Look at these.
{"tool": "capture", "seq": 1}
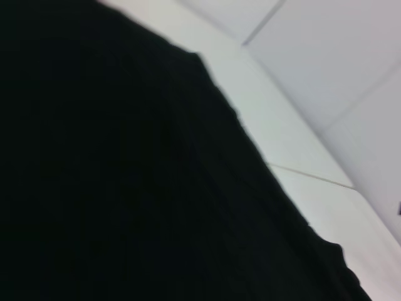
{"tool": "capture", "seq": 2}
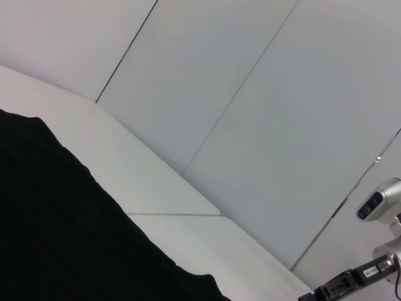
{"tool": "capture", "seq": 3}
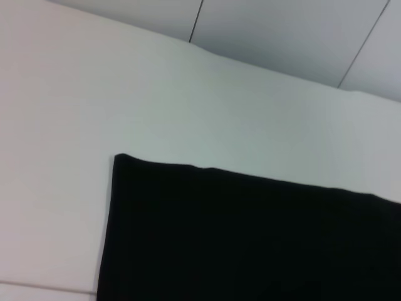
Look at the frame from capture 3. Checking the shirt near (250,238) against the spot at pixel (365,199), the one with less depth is the shirt near (250,238).
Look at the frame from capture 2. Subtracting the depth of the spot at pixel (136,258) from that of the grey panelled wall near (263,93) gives 46.3 centimeters.
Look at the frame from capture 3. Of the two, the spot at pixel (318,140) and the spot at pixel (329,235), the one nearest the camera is the spot at pixel (329,235).
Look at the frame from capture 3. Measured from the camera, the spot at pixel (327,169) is 51.8 centimeters away.
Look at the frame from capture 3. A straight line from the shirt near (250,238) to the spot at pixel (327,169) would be 20.2 centimeters long.
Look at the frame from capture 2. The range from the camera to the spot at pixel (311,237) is 89.3 centimeters.
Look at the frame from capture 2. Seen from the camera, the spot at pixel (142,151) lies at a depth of 101.2 centimeters.
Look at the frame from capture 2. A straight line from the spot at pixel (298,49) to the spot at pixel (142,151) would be 47.0 centimeters long.
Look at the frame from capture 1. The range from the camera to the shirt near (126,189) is 34.7 centimeters.
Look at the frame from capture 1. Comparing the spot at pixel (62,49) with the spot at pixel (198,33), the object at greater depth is the spot at pixel (198,33).
